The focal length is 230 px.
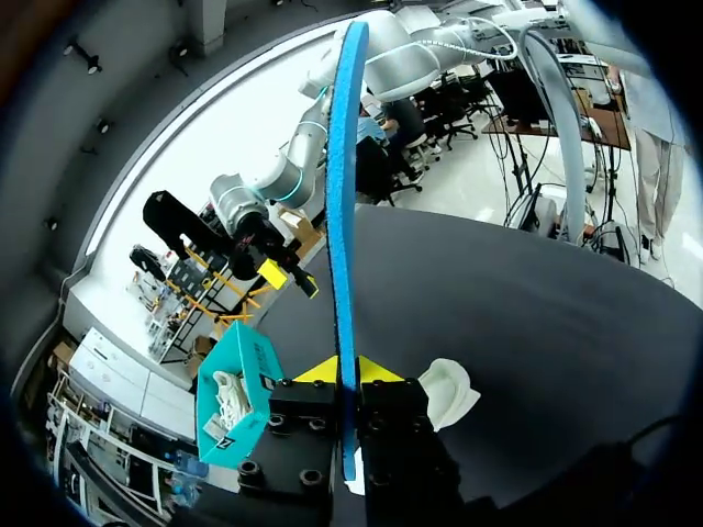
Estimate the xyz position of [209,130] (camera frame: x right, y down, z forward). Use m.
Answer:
(-1.875, -1.858, 2.269)

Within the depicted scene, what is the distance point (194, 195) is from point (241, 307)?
5.822 feet

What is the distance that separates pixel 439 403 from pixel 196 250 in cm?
286.6

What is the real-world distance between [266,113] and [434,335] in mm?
3393

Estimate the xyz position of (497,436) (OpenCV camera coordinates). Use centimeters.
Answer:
(22.8, 25.9, 23.3)

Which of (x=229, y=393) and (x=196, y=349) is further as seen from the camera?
(x=196, y=349)

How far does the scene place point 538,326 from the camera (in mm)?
300

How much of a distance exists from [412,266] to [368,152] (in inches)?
60.50

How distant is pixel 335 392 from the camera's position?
7.9 cm

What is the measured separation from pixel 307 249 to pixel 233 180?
6.768 ft

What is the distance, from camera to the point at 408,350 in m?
0.45

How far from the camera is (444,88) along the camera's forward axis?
2.48 m

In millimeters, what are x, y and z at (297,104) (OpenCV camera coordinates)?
(-762, -2384, 2695)

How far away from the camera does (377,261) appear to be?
713 mm

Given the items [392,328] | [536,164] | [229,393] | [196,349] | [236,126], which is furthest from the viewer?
[196,349]

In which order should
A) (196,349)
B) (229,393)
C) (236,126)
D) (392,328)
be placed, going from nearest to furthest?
(392,328) → (229,393) → (236,126) → (196,349)

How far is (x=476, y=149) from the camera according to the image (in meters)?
2.22

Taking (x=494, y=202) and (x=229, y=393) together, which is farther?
(x=494, y=202)

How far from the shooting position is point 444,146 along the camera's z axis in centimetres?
274.8

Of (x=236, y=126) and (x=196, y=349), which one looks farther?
(x=196, y=349)

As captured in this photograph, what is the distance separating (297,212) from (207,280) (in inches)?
55.97

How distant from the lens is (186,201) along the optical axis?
2414 mm

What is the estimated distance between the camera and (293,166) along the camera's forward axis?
1.666ft
